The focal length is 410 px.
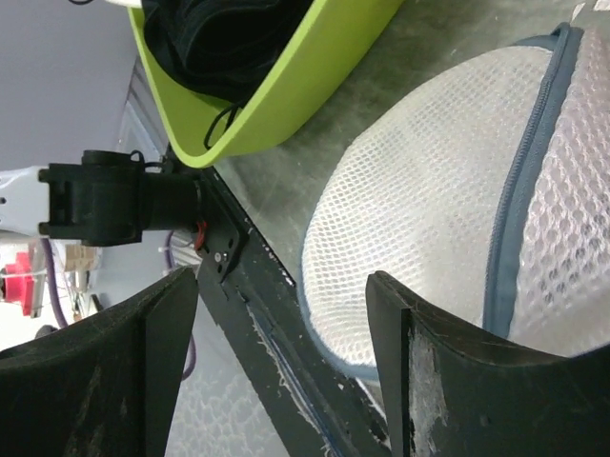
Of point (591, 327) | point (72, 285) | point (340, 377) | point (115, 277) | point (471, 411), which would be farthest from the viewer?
point (72, 285)

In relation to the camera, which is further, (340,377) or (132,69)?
(132,69)

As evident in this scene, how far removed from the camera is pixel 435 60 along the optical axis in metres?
0.253

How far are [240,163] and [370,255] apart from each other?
24.5 cm

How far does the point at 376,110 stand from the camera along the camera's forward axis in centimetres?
28.7

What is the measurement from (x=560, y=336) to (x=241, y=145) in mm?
234

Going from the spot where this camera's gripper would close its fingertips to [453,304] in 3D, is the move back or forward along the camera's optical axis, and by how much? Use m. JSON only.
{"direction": "forward", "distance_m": 0.028}

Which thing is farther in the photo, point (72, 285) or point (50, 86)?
point (72, 285)

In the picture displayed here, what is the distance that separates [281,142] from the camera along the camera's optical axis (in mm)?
345

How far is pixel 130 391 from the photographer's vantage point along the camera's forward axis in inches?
3.51

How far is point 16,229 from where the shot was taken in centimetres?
35.1

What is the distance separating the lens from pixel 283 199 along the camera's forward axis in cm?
36.6

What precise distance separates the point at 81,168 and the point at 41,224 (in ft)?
0.196

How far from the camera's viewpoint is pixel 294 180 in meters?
0.353

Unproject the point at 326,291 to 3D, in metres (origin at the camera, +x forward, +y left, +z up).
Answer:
(0.207, -0.011, -0.032)

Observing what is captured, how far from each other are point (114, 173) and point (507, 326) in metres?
0.343

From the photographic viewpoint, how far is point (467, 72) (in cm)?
19.6

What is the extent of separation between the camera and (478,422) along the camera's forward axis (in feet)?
0.195

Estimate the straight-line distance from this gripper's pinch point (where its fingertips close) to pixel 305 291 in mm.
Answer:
66

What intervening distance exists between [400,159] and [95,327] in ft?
0.537

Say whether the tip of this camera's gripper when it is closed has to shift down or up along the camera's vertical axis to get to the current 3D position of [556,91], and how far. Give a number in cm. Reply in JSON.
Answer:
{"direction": "up", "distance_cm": 6.3}

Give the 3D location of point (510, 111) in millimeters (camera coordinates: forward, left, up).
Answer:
(170, -84, 48)

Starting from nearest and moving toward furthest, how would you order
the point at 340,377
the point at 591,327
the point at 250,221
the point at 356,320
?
1. the point at 591,327
2. the point at 356,320
3. the point at 340,377
4. the point at 250,221

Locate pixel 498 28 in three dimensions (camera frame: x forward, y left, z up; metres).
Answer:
(0.225, -0.105, 0.109)

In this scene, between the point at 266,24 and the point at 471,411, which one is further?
the point at 266,24

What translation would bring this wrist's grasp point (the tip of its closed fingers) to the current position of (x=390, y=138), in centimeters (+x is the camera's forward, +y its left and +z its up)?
(7.0, -5.4, 6.6)

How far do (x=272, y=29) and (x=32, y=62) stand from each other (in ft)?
1.477
